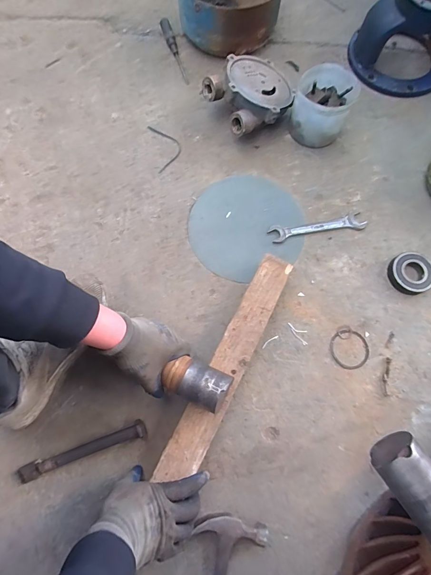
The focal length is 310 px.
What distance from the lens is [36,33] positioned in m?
0.836

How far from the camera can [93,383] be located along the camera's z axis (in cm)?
59.0

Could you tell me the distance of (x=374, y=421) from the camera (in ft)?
1.885

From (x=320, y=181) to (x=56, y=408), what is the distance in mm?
723

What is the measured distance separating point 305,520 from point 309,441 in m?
0.124

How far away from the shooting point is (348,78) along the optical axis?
2.226ft

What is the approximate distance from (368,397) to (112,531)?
18.64 inches

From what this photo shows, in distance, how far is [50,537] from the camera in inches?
20.40

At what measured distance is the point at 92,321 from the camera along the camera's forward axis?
0.402 m

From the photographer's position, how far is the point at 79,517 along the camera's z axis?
527 millimetres

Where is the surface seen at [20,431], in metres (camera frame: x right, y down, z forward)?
(-0.353, 0.261, 0.564)

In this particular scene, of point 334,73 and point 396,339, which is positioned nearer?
point 396,339

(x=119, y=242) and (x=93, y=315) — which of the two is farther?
(x=119, y=242)

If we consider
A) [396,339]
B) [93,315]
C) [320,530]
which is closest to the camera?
[93,315]

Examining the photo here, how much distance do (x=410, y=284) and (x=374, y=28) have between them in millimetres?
624

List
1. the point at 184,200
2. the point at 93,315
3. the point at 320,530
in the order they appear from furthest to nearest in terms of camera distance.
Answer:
1. the point at 184,200
2. the point at 320,530
3. the point at 93,315

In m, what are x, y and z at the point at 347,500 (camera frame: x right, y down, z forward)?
(0.229, 0.369, 0.541)

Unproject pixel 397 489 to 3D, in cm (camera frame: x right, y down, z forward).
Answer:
(22.3, 24.7, 38.3)

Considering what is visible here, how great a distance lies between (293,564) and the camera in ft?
1.683

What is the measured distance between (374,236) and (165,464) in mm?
612

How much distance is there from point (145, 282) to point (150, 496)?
36.9 centimetres

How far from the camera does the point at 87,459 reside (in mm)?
552

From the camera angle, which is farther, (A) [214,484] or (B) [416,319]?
(B) [416,319]
